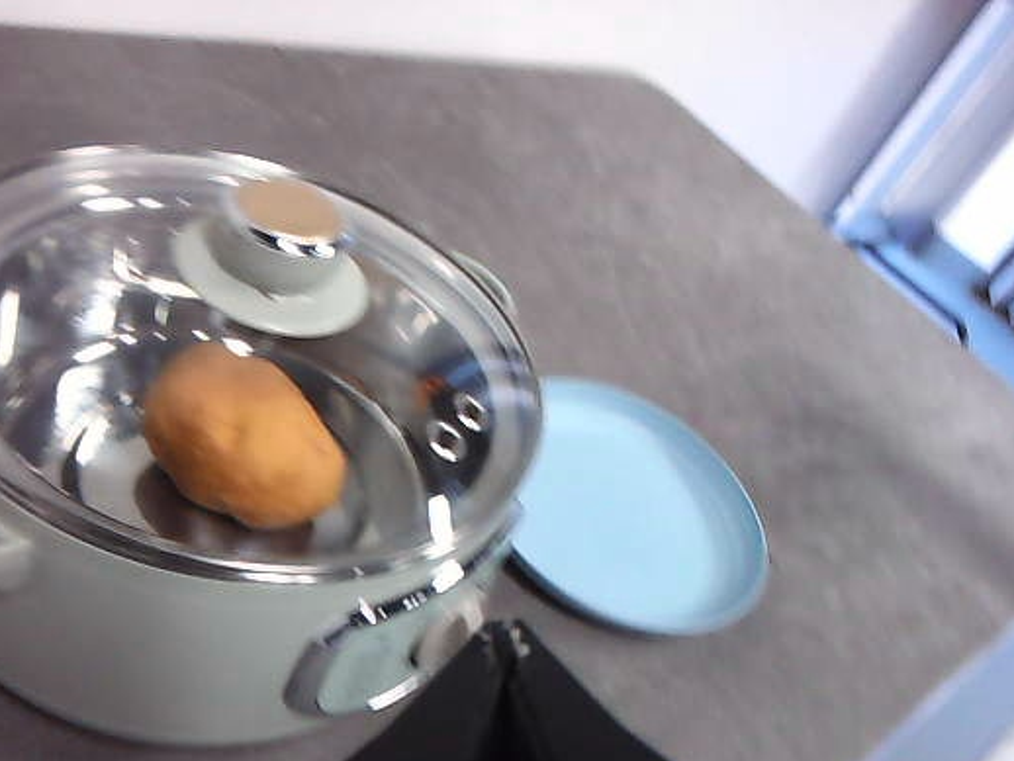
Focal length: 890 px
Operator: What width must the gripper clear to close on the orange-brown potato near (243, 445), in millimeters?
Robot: 64 mm
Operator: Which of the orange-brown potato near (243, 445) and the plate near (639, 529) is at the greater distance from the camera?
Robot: the plate
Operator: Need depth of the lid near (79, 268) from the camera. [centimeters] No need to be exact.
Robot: 38 cm
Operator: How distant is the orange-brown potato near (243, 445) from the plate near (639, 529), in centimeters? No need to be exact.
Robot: 28 cm
